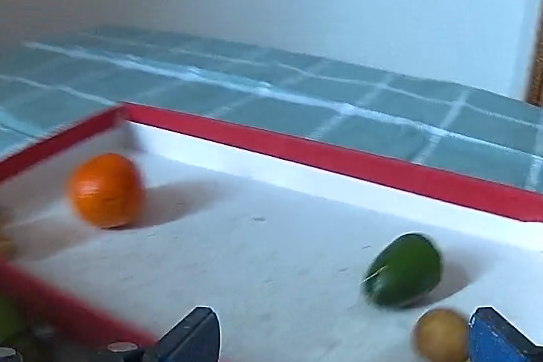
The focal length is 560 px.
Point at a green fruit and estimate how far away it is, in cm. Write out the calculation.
Pixel: (403, 270)
Edges: (373, 304), (434, 244)
Size in the image = sqrt((434 - 373)^2 + (304 - 244)^2) = 86 px
Physical size: about 4.1 cm
Depth = focal length * physical size / size in the image = 560 * 4.1 / 86 = 26.7 cm
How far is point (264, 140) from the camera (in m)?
0.355
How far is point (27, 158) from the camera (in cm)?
29.8
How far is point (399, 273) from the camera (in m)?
0.254
